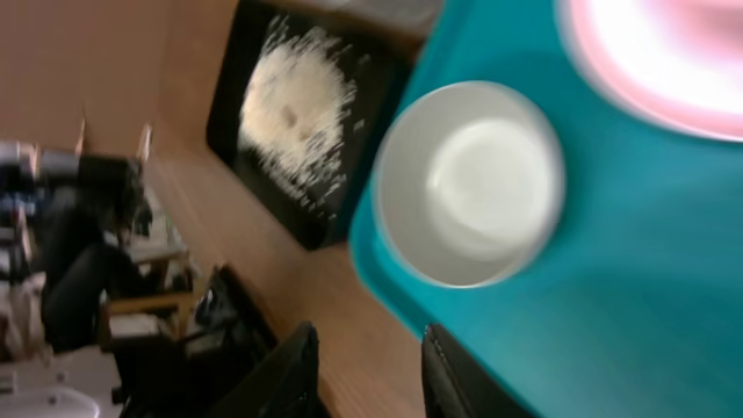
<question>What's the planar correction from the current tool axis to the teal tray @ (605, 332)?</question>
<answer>Aligning the claw with the teal tray @ (605, 332) in the gripper frame takes 13.1 centimetres right and 7.7 centimetres down.</answer>
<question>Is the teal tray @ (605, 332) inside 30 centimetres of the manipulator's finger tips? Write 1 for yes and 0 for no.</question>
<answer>1</answer>
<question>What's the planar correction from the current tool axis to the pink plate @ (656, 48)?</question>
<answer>Move 14.3 centimetres right and 6.6 centimetres up.</answer>
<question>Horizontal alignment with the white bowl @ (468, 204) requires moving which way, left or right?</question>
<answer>right</answer>
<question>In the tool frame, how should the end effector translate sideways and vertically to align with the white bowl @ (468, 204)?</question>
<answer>The gripper should go 6.8 centimetres right and 3.5 centimetres down.</answer>
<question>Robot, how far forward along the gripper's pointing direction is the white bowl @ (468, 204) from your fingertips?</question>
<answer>Roughly 16.7 centimetres.</answer>
